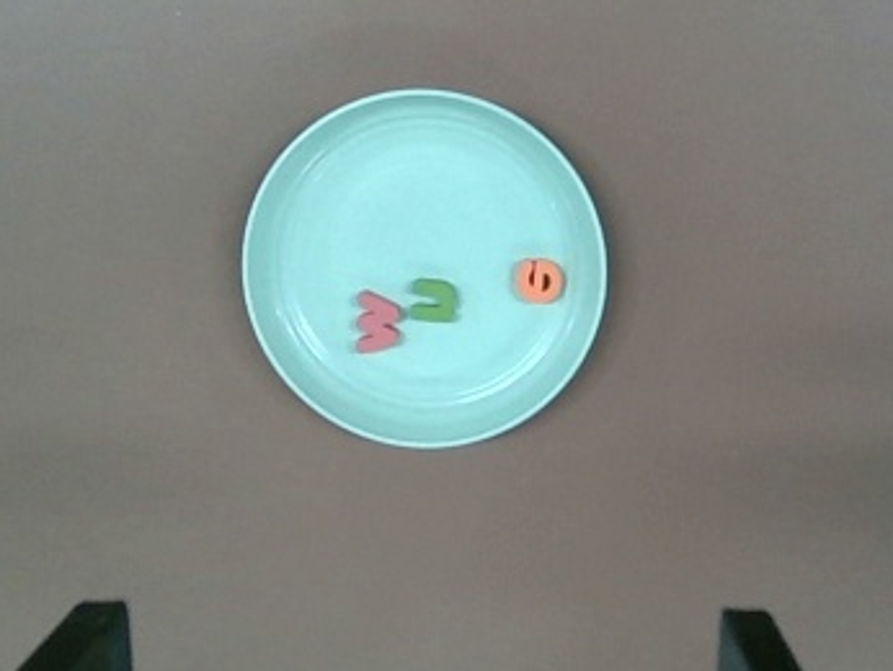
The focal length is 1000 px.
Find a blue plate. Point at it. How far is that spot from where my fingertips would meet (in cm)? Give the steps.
Where the fingertips would meet: at (433, 630), depth ≈ 16.4 cm
Blue plate: at (403, 187), depth ≈ 55.5 cm
Forward = object depth - fingertip depth = 55.5 - 16.4 = 39.1 cm
Right of the fingertips ≈ -4.2 cm
Down from the fingertips ≈ -10.4 cm
Straight-line distance = sqrt(forward^2 + right^2 + down^2) = sqrt(39.1^2 + (-4.2)^2 + (-10.4)^2) = 40.7 cm
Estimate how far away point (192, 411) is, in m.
0.592
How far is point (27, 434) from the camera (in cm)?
60.0
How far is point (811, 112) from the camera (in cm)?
54.6
